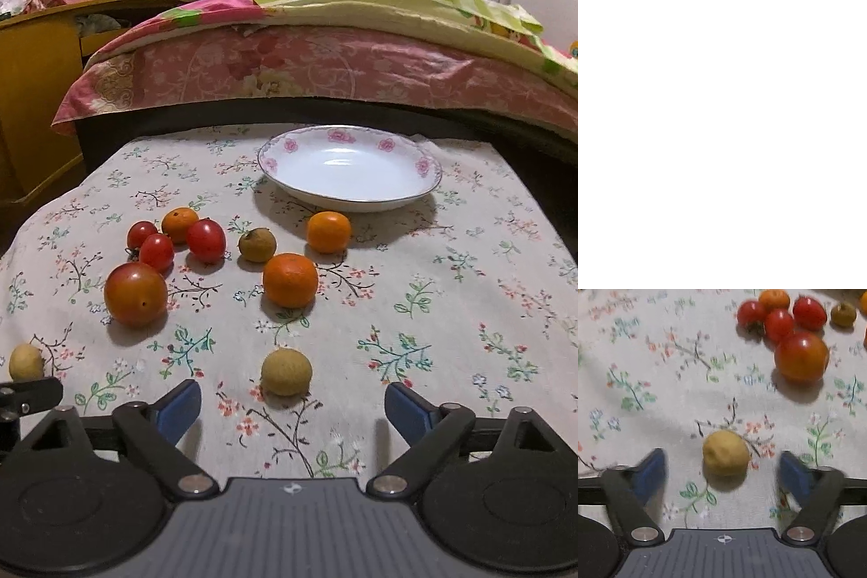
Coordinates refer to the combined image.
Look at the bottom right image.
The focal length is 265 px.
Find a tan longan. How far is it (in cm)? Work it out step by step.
Position in the image: (725, 453)
Edge pixels: (702, 455), (751, 455)
Size in pixels = 751 - 702 = 49 px
Real size ≈ 2.8 cm
Depth = focal length · real size / size in pixels = 265 · 2.8 / 49 = 15.1 cm
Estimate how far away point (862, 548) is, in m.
0.05
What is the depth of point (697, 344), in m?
0.23
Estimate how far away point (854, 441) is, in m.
0.17
